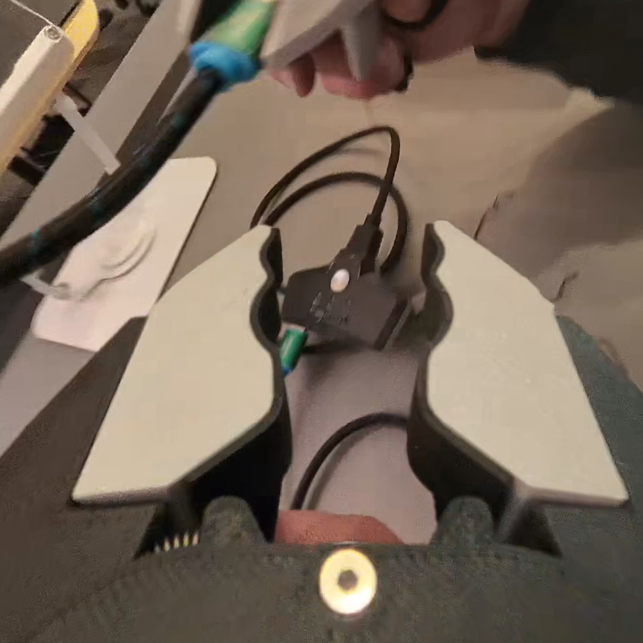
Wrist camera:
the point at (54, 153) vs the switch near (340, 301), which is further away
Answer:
point at (54, 153)
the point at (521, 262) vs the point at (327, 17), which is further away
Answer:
point at (521, 262)
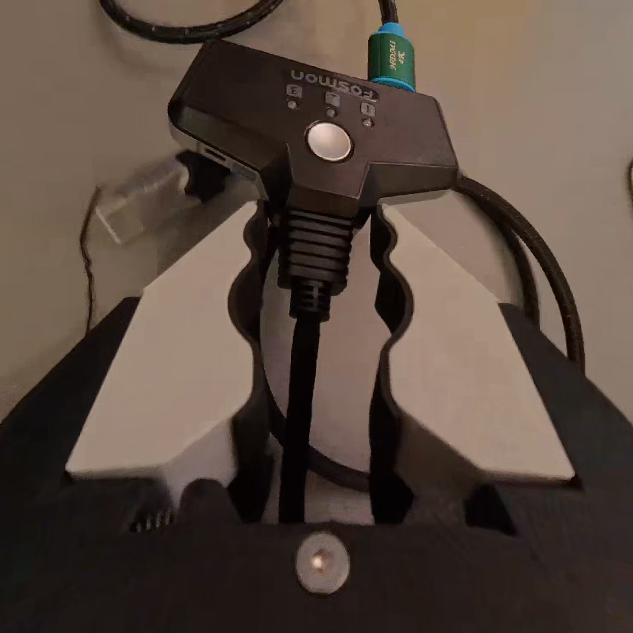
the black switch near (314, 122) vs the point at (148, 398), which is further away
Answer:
black switch near (314, 122)
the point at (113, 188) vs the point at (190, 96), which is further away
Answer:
point at (113, 188)
